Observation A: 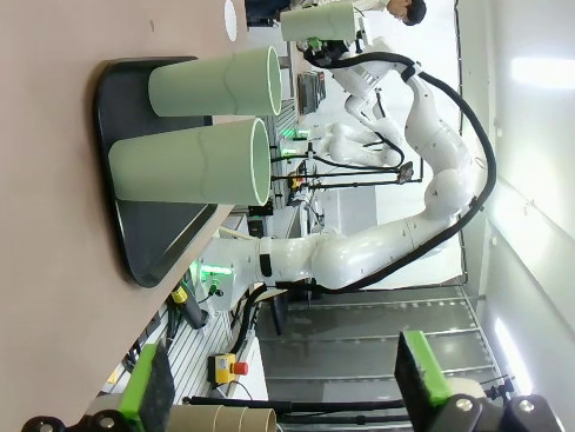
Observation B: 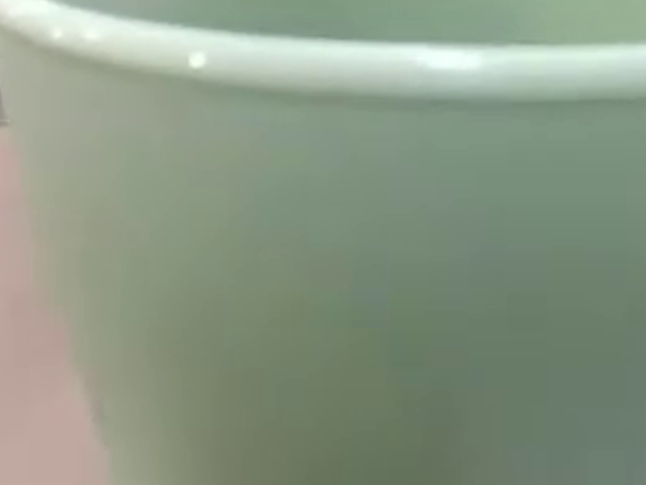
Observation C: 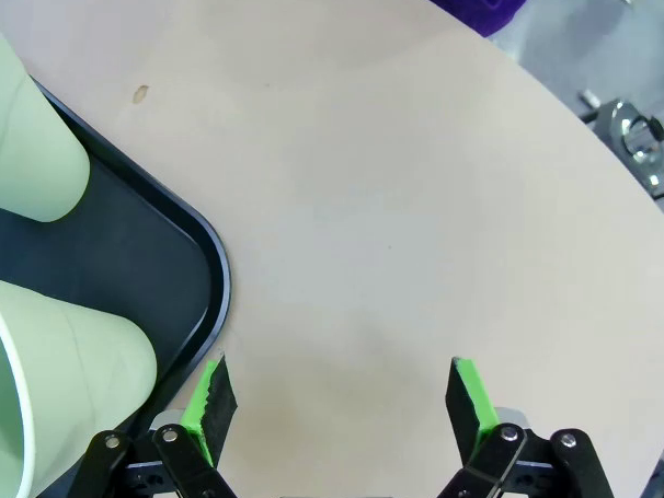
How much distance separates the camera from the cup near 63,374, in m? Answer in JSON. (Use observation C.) {"estimate_m": 0.10}
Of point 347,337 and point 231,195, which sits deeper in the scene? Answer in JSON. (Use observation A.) {"estimate": "point 347,337"}
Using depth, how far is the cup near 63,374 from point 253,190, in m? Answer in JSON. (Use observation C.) {"estimate_m": 0.18}
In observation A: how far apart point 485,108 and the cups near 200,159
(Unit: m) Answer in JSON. {"estimate_m": 4.18}
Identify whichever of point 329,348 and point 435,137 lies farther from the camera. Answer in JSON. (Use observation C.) {"estimate": "point 435,137"}
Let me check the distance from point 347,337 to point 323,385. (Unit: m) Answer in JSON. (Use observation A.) {"estimate_m": 0.78}
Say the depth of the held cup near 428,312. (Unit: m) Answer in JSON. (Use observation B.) {"estimate_m": 0.06}
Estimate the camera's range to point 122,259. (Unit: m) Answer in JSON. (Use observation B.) {"estimate_m": 0.06}
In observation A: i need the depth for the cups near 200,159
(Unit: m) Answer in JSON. {"estimate_m": 0.38}
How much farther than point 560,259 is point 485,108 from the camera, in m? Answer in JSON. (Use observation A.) {"estimate_m": 1.19}
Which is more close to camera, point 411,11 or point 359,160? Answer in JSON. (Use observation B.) {"estimate": "point 359,160"}
